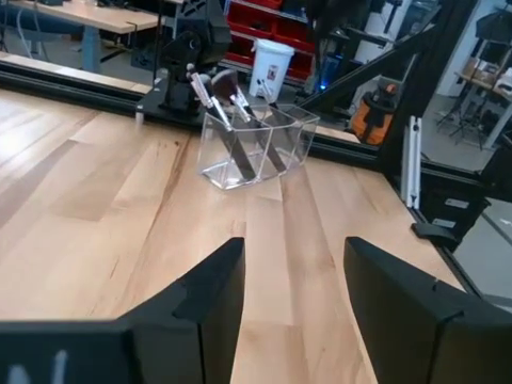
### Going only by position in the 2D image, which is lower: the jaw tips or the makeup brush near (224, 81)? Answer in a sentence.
In the 2D image, the jaw tips appear lower than the makeup brush near (224, 81).

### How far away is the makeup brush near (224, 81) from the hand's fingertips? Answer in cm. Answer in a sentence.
From the end effector fingertips to the makeup brush near (224, 81) it is 34.0 cm.

